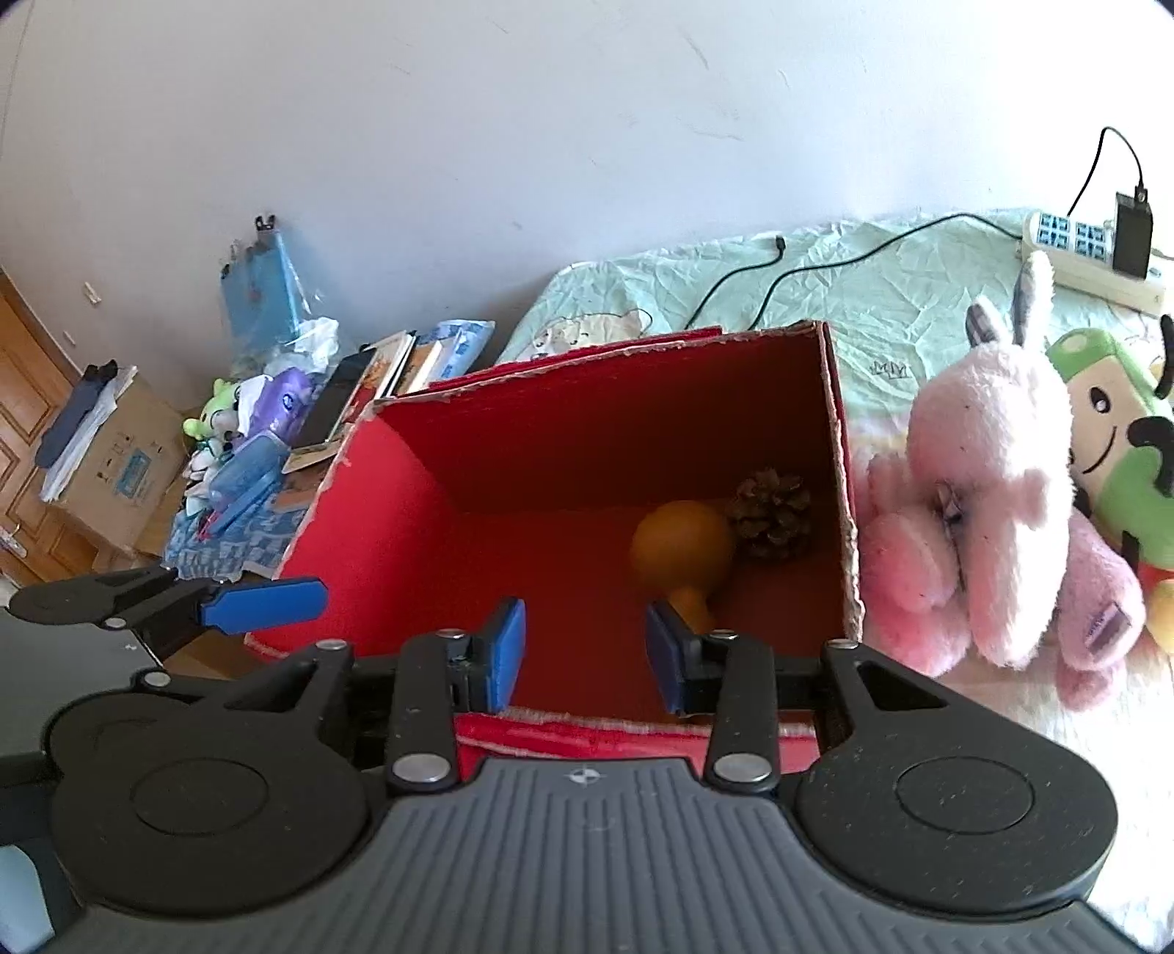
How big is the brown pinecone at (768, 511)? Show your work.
Real size: about 5.1 cm
Edge pixels: (768, 469), (770, 559)
Size in pixels = sqrt((770 - 768)^2 + (559 - 469)^2) = 90 px
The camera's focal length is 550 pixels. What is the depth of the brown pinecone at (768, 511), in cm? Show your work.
Depth = focal length * real size / size in pixels = 550 * 5.1 / 90 = 31.2 cm
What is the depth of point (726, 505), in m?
0.345
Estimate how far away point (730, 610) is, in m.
0.293
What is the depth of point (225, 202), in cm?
73.3
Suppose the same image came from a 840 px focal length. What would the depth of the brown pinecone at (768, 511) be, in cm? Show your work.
Depth = focal length * real size / size in pixels = 840 * 5.1 / 90 = 47.6 cm
